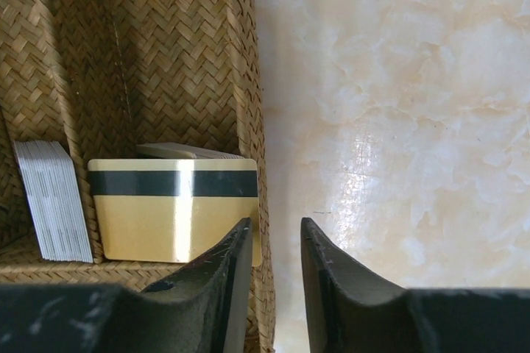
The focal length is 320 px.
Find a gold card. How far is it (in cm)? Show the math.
Location: (171, 202)
Endpoints: (96, 212), (258, 212)
Size in the image = 258 - 96 = 162 px
Physical size: about 8.2 cm
Depth = focal length * physical size / size in the image = 320 * 8.2 / 162 = 16.2 cm
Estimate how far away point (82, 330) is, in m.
0.03
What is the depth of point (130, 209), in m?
0.16
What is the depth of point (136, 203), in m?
0.15
